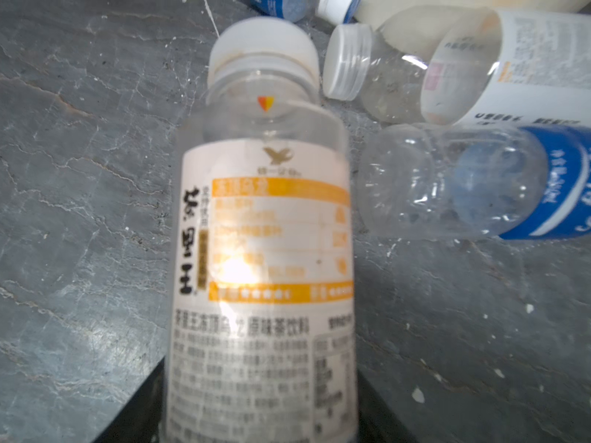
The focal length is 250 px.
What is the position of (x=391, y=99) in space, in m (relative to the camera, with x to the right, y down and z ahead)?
(0.059, -0.073, 0.170)

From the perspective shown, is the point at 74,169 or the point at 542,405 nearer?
the point at 74,169

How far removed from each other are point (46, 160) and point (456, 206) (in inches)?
10.20

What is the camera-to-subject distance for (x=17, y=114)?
0.154 metres

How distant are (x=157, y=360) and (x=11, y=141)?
18.0cm

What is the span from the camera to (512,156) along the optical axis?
142mm

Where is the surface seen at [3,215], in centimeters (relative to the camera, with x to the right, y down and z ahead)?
(-19.5, -0.4, 13.7)

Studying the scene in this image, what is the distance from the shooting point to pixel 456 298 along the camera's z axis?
18.5cm

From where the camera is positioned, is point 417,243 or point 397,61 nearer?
point 397,61

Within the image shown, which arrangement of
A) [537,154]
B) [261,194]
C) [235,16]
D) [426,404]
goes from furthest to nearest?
[235,16] > [426,404] > [537,154] > [261,194]

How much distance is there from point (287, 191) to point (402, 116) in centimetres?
15.1

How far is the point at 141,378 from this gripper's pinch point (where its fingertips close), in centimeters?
9.3

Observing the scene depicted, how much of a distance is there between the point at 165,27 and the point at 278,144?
0.216 metres

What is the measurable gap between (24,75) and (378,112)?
26.8 centimetres

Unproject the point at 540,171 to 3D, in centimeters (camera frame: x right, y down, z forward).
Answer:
(11.9, -2.3, 14.3)

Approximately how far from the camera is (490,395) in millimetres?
173

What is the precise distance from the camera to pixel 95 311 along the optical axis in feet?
0.447

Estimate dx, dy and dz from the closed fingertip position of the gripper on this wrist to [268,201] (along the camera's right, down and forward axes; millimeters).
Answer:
(9, -55, -34)

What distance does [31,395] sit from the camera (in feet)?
0.393

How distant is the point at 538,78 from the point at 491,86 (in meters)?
0.024

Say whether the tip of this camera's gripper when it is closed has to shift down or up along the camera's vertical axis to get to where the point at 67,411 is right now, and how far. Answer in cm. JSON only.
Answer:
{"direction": "down", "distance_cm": 5.1}

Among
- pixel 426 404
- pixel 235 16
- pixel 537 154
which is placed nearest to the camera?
pixel 537 154

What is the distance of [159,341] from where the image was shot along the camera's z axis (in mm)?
140

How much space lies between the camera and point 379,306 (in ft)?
0.566

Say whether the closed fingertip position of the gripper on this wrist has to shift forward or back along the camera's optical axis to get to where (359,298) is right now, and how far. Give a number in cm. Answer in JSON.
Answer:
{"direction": "forward", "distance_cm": 7.9}

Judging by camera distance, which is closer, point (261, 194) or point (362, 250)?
point (261, 194)

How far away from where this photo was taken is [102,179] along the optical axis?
0.155m
